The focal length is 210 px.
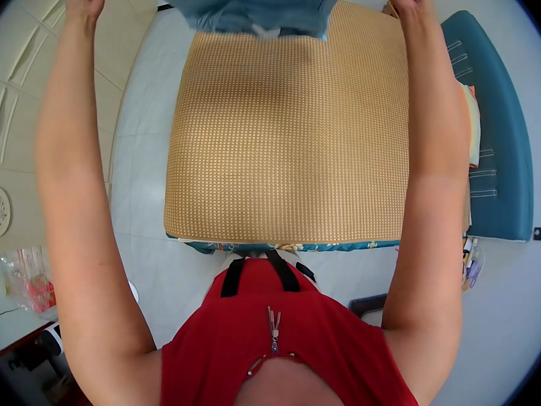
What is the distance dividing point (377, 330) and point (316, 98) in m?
1.018

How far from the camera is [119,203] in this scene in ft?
4.285

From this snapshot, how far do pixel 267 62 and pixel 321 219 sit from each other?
2.820 ft

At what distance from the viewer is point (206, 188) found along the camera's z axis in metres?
0.920

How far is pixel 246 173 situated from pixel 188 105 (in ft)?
1.558

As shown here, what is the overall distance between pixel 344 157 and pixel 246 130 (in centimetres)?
48.3

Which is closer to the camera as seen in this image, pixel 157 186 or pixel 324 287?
pixel 157 186

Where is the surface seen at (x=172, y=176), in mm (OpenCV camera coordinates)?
(-488, -127, 947)

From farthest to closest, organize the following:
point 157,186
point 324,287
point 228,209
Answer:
point 324,287 > point 157,186 > point 228,209

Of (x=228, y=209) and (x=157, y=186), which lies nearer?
(x=228, y=209)

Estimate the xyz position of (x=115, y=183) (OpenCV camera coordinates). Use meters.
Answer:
(-1.223, -0.137, 1.297)

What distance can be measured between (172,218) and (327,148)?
82.2 cm

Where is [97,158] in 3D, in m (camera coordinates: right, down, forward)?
(-0.192, -0.046, 0.167)

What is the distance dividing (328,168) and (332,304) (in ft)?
2.435

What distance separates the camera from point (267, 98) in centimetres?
93.0

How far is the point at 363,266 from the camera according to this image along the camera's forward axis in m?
1.348

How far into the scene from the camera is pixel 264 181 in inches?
36.36

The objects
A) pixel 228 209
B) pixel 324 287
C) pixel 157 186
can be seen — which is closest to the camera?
pixel 228 209

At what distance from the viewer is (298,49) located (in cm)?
90.4

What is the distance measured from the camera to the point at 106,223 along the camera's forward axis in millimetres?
156

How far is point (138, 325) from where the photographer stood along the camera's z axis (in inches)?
5.85

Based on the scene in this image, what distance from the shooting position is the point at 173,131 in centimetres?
94.0
